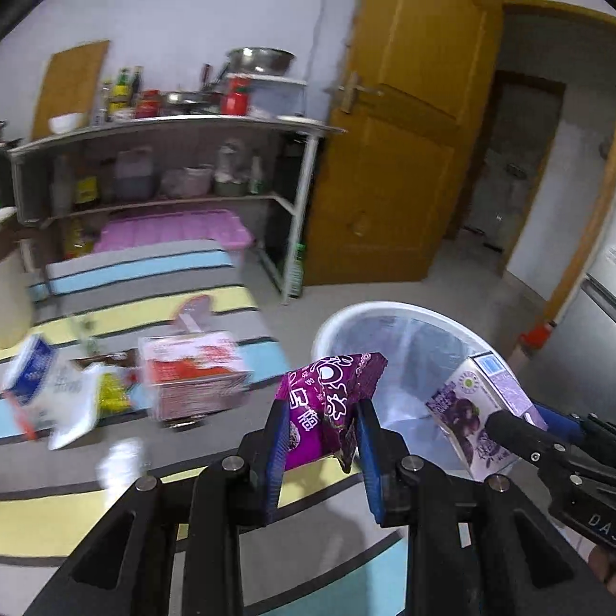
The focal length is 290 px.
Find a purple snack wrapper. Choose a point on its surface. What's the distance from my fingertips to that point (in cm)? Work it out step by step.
Where the fingertips would meet: pixel (323, 407), depth ~ 13.1 cm
Purple snack wrapper: pixel (321, 392), depth ~ 12.1 cm
Ahead = object depth - fingertip depth = 12.1 - 13.1 = -1.0 cm
Right of the fingertips ~ -0.1 cm
Down from the fingertips ~ -0.9 cm
Distance = sqrt(ahead**2 + right**2 + down**2) = sqrt((-1.0)**2 + (-0.1)**2 + (-0.9)**2) = 1.3 cm
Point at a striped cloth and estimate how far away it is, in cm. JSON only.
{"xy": [323, 552], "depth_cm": 13.9}
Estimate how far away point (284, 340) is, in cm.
104.9
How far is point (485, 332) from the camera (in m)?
1.427
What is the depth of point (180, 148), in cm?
95.4
